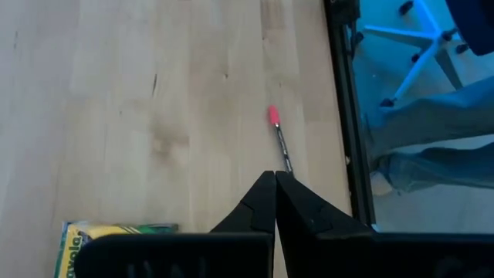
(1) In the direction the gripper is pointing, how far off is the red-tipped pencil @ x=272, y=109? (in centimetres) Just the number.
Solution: 21.0
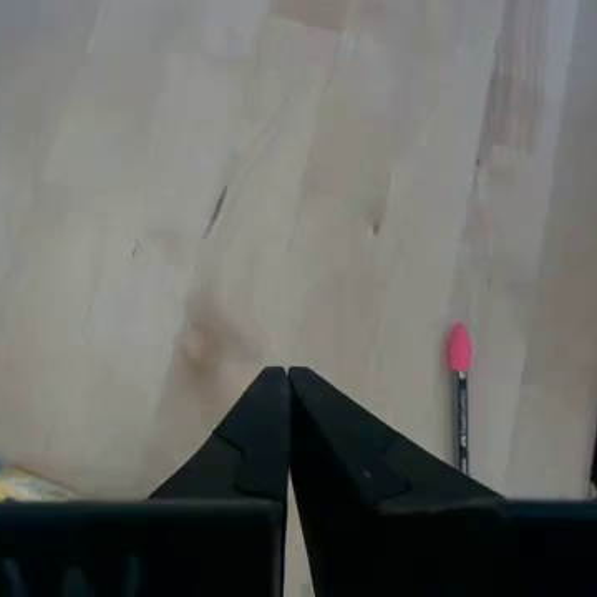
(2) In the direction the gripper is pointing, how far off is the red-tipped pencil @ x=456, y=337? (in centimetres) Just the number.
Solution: 17.0
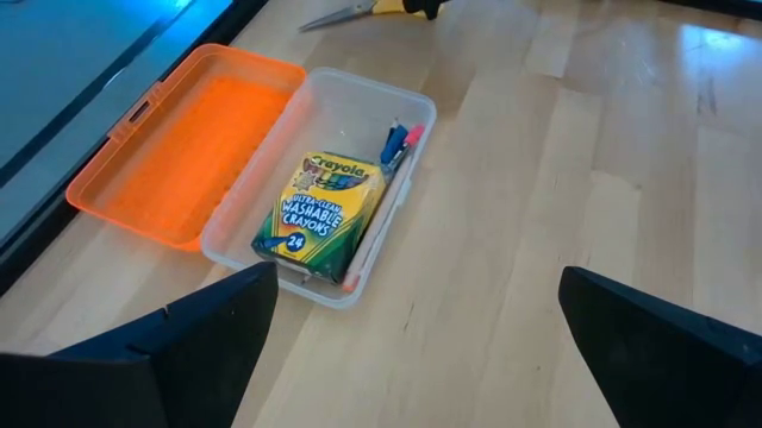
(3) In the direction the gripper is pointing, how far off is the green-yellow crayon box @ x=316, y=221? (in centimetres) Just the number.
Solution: 18.6
